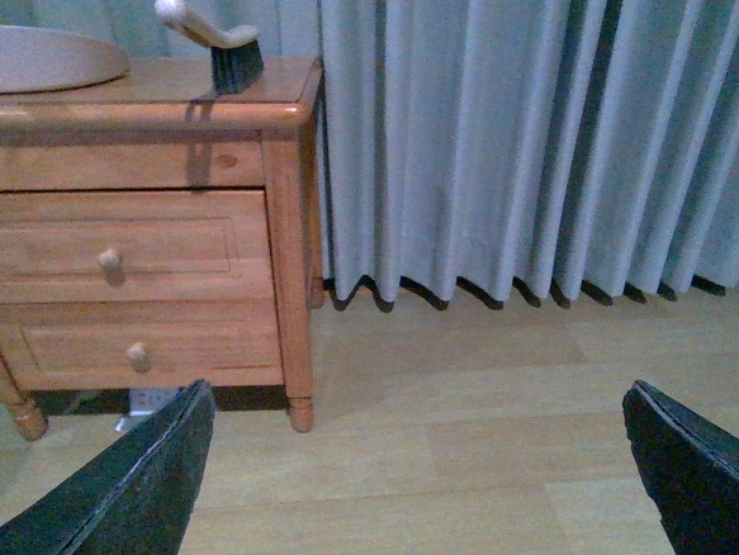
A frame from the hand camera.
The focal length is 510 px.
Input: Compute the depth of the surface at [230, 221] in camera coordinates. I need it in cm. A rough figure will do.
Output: Around 60cm.
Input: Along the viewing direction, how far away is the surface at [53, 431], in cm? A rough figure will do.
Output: Around 79cm.
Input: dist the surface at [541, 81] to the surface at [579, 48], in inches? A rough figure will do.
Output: Around 3in.
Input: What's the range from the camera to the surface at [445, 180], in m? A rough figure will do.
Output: Around 0.92m.
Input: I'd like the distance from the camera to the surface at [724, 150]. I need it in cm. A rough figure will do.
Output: Around 91cm.
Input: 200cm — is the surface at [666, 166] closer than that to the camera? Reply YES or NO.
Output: YES.
